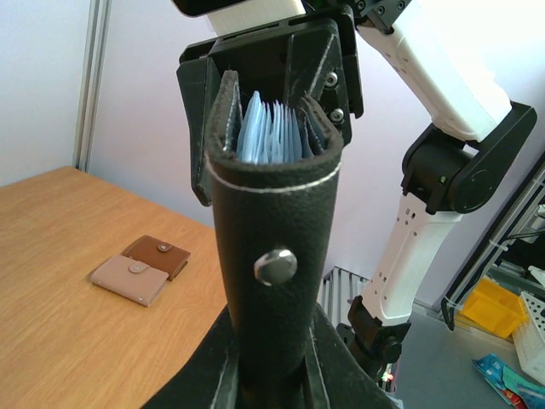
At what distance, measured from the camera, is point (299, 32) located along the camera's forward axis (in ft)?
0.52

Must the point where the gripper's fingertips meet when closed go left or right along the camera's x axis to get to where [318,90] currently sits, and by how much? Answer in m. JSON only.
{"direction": "right", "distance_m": 0.021}

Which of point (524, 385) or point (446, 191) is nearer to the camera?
point (446, 191)

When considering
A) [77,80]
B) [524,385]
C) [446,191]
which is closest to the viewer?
[446,191]

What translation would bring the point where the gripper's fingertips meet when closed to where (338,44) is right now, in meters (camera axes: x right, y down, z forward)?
(0.032, -0.109, 0.063)

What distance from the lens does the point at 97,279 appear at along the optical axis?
0.54 meters

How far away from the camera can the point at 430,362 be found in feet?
2.15

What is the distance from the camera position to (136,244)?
0.65 m

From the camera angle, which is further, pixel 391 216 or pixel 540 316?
pixel 540 316

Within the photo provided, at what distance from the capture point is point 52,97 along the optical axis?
2.369ft

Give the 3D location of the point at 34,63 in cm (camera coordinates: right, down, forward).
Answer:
(-46.3, -27.3, 64.9)

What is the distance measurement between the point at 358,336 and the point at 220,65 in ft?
1.54

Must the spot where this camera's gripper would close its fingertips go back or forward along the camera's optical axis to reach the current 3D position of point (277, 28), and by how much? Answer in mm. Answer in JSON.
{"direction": "forward", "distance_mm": 79}

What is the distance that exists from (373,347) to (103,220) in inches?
22.75

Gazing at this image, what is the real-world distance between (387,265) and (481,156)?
0.19 metres

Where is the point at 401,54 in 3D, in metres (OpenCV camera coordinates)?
(0.117, -0.132, 0.294)

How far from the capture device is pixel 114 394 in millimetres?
409

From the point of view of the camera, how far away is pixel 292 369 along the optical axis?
2.79 inches

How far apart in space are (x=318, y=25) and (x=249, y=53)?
0.04m

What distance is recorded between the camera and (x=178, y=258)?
651 millimetres

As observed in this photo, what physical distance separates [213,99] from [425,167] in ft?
1.01

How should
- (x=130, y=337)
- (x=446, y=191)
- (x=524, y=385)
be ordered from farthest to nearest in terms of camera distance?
(x=524, y=385), (x=130, y=337), (x=446, y=191)

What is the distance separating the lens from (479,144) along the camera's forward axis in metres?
0.35

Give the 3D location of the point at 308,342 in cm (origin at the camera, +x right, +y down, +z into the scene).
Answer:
(0.9, 3.1, 7.3)

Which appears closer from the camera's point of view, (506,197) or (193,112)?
(193,112)

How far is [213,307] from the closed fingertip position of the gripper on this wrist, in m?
0.53

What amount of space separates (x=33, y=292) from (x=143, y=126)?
0.46 metres
